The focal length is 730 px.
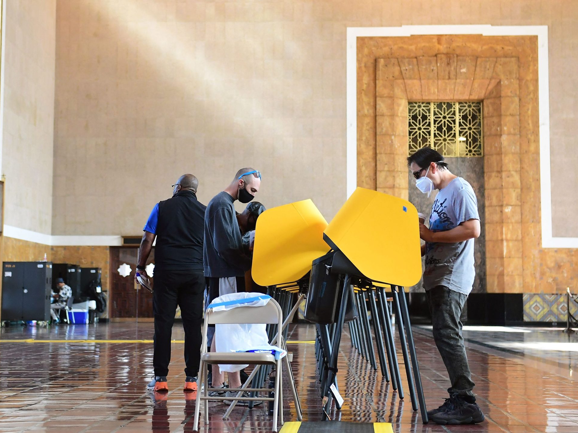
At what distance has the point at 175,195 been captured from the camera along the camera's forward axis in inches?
231

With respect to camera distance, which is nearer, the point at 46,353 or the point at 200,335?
the point at 200,335

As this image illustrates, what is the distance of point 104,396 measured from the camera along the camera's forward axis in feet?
17.7

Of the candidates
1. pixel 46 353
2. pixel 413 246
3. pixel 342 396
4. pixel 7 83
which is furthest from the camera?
pixel 7 83

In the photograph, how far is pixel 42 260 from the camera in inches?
842

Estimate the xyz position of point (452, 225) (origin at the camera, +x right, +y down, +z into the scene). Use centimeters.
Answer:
(100, 6, 450)

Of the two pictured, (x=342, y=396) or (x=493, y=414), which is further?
(x=342, y=396)

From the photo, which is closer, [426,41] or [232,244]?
[232,244]

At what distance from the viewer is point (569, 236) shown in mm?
21969

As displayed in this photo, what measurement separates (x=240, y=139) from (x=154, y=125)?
2.68 m

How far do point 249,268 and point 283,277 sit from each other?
0.56 metres

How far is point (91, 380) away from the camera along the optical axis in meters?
6.44

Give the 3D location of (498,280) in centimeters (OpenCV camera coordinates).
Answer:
(634, 193, 2232)

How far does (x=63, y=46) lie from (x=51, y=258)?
6619 millimetres

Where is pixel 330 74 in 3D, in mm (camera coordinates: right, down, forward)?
(1259, -4376, 22468)

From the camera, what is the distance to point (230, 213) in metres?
5.04

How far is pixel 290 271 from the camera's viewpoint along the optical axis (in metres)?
4.65

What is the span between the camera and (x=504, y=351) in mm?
10302

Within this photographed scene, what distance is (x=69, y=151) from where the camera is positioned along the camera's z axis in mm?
22330

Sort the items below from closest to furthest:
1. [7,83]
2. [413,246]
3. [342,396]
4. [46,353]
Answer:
[413,246]
[342,396]
[46,353]
[7,83]

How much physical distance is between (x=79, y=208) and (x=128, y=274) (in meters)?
2.54

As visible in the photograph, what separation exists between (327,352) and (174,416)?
1.04m

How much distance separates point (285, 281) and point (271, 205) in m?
17.8
